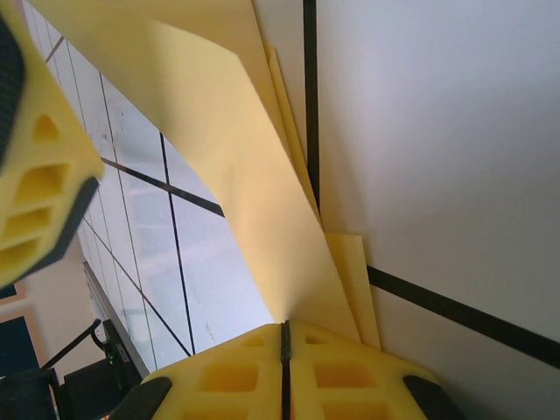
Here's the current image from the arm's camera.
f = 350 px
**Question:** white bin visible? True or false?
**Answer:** false

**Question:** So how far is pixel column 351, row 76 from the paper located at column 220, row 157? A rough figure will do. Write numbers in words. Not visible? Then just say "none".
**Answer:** five centimetres

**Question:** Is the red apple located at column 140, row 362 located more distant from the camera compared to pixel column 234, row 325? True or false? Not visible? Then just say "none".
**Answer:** none

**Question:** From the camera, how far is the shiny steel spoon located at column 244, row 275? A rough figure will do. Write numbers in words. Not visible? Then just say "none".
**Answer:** none

